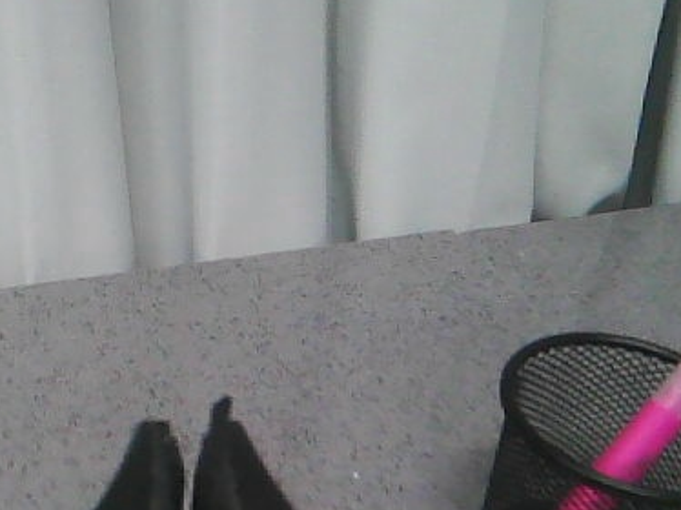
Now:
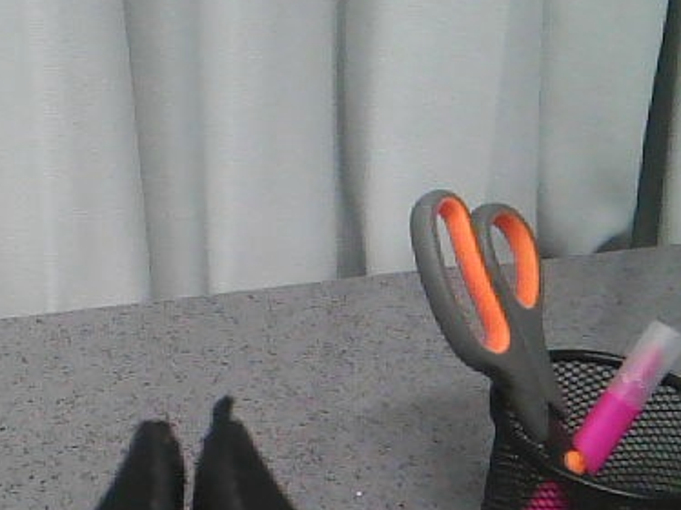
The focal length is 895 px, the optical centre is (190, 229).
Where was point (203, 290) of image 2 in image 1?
[187, 258]
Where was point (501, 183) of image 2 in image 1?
[498, 151]
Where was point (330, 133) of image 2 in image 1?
[320, 94]
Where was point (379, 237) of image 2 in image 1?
[371, 202]
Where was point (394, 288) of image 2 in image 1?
[386, 255]
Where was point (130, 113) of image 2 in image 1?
[109, 74]
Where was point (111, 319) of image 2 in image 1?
[93, 291]
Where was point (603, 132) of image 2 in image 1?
[602, 90]
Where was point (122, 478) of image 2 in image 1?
on the gripper
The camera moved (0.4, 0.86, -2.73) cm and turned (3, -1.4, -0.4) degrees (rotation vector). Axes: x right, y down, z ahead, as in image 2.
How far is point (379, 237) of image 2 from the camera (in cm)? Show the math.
Match in image 1: (371, 202)
Lens distortion: small
With the camera's turn undone = (371, 202) rotated by (-3, 1.4, 0.4) degrees = (394, 250)
Disparity in x = 394 - 379 = 15 px
Pixels from centre = 394 - 190 = 204 px
Depth = (focal length * move right - pixels from centre * move ahead) / disparity = (895 * 0.4 - 204 * (-2.73)) / 15 = (358 - (-556.92)) / 15 = 914.92 / 15 = 61.0 cm
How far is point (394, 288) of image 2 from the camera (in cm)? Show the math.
Match in image 1: (386, 255)
Lens distortion: small
With the camera's turn undone = (386, 255) rotated by (-3, 1.4, 0.4) degrees = (409, 304)
Disparity in y = 304 - 288 = 16 px
Pixels from centre = 304 - 229 = 75 px
Depth = (focal length * move down - pixels from centre * move ahead) / disparity = (895 * 0.86 - 75 * (-2.73)) / 16 = (769.7 - (-204.75)) / 16 = 974.45 / 16 = 60.9 cm
